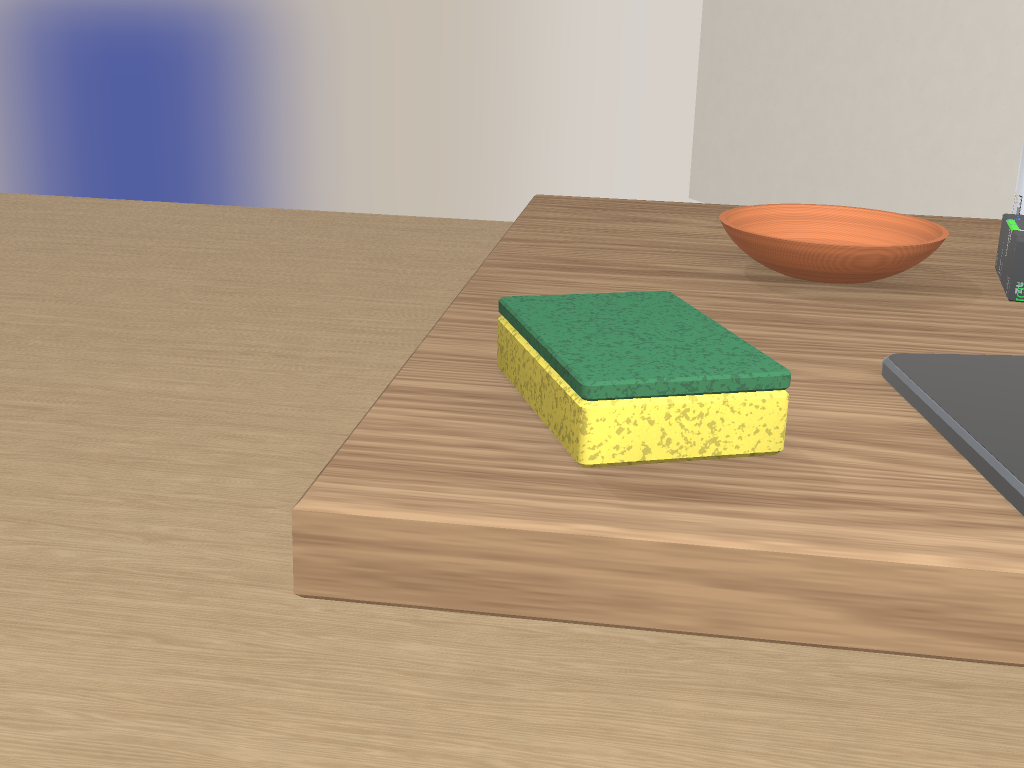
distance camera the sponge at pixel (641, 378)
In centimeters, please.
It's 38.0 centimeters away.
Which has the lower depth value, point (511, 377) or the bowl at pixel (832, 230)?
The closer one is point (511, 377).
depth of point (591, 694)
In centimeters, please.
I'd estimate 180.1 centimeters.
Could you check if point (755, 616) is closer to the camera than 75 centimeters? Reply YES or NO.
YES
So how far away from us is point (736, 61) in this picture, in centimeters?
Estimated at 535.9 centimeters.
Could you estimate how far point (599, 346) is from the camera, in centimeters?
Maybe 41.1 centimeters.
